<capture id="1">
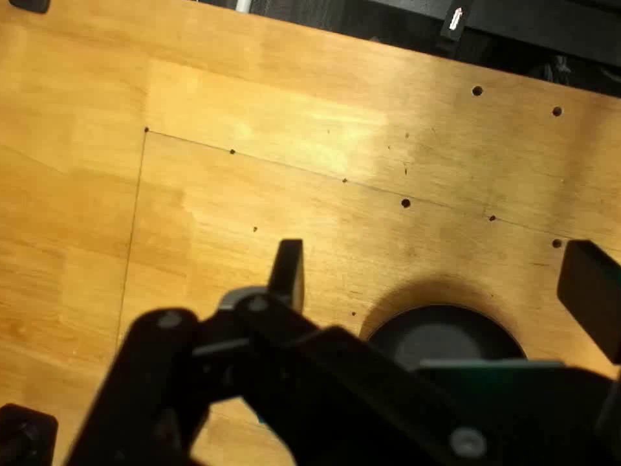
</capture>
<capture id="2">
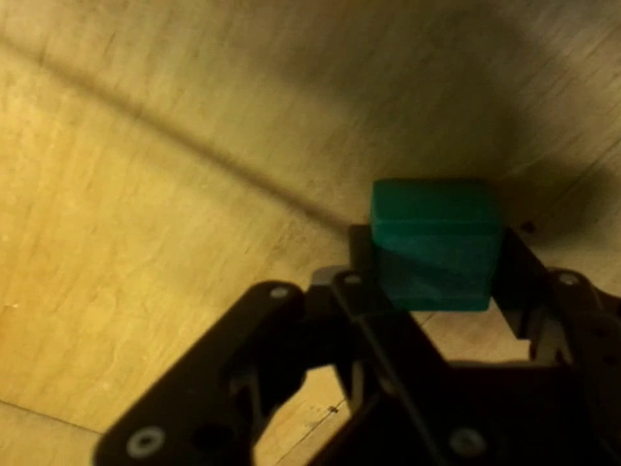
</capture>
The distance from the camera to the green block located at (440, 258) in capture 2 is 6 inches.
